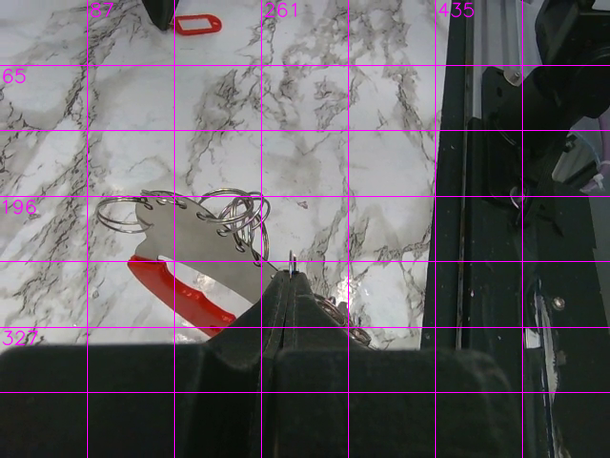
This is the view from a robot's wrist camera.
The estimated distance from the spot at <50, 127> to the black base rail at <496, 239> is 0.368 m.
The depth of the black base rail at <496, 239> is 0.324 m.
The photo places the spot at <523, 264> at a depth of 0.315 m.
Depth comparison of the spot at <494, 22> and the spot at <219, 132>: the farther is the spot at <494, 22>.
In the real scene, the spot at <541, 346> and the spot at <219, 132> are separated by 0.304 m, point to point.
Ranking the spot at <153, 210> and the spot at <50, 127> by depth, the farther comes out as the spot at <50, 127>.
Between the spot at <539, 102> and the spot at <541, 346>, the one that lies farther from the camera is the spot at <539, 102>.
